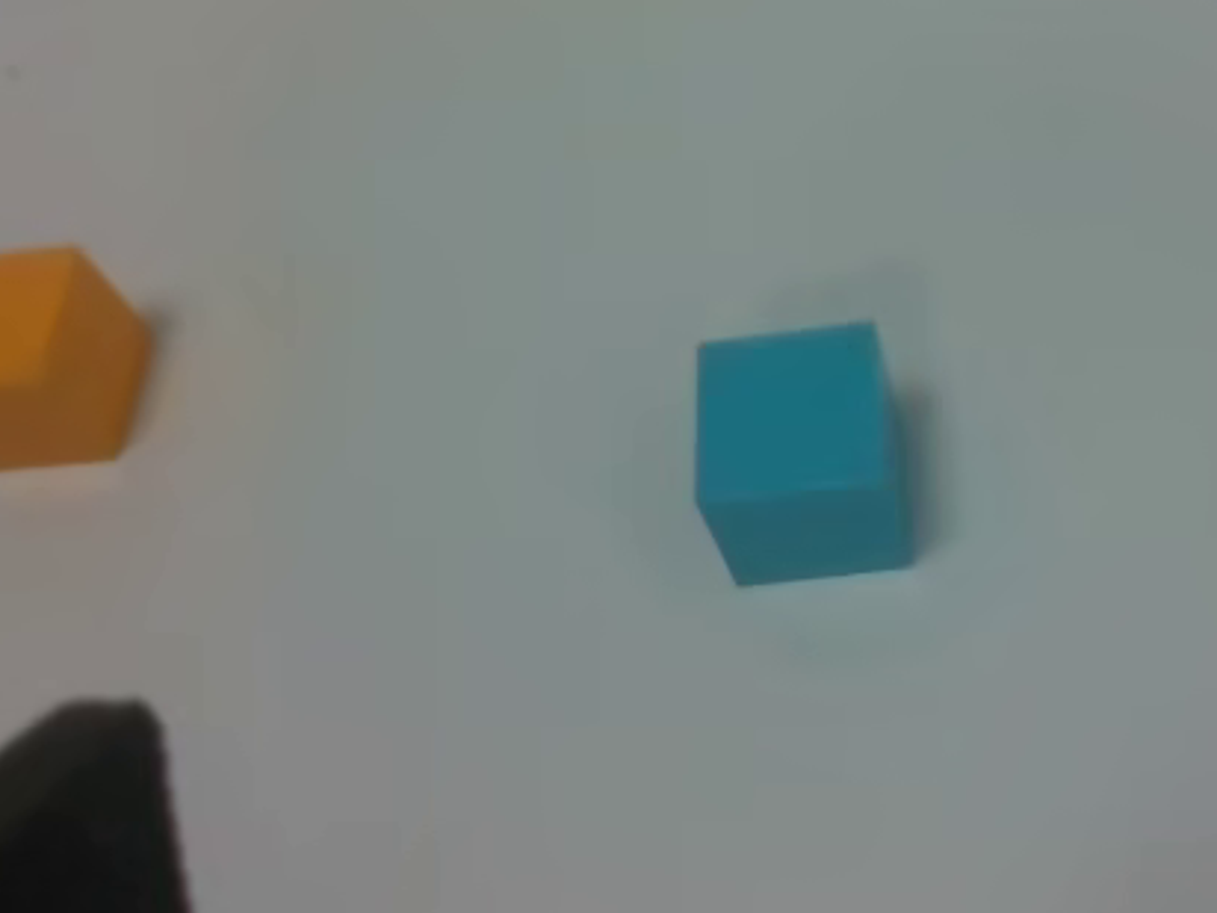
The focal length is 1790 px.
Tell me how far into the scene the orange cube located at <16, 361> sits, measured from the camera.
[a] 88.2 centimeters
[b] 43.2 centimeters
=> [b]
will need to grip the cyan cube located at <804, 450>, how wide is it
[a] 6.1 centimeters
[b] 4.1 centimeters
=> [b]
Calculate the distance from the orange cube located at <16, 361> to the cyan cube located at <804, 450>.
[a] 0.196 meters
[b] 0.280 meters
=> [a]
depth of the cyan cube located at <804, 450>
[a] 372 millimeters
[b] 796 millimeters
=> [a]
